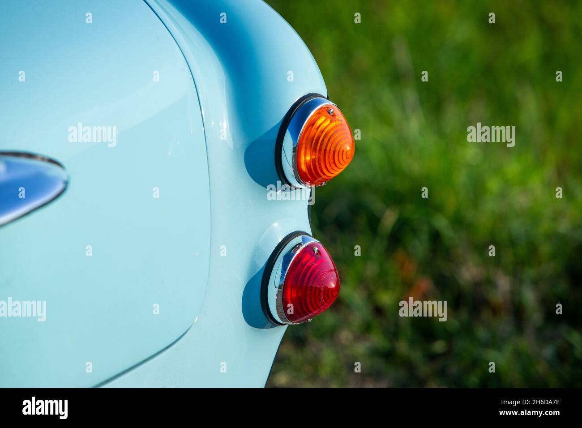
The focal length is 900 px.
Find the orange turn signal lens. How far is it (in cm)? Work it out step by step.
Position in the image: (324, 146)
Opposite edges: (312, 185), (335, 105)
Span in pixels = √((335 - 312)² + (185 - 105)²) = 83 px
Real span ≈ 7.0 cm
Distance = focal length × real span / span in pixels = 900 × 7.0 / 83 = 75.9 cm
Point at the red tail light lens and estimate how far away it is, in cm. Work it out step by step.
Position in the image: (298, 280)
Opposite edges: (284, 323), (311, 236)
Span in pixels = √((311 - 284)² + (323 - 236)²) = 91 px
Real span ≈ 7.8 cm
Distance = focal length × real span / span in pixels = 900 × 7.8 / 91 = 77.1 cm
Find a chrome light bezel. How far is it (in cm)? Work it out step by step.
Position in the image: (294, 137)
Opposite edges: (283, 180), (308, 95)
Span in pixels = √((308 - 283)² + (180 - 95)²) = 89 px
Real span ≈ 7.3 cm
Distance = focal length × real span / span in pixels = 900 × 7.3 / 89 = 73.8 cm
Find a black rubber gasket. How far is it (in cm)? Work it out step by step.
Position in the image: (270, 271)
Opposite edges: (267, 318), (292, 232)
Span in pixels = √((292 - 267)² + (318 - 232)²) = 90 px
Real span ≈ 7.6 cm
Distance = focal length × real span / span in pixels = 900 × 7.6 / 90 = 76.0 cm
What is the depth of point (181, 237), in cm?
70.0
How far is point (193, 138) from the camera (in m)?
0.708
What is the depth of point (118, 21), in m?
0.694
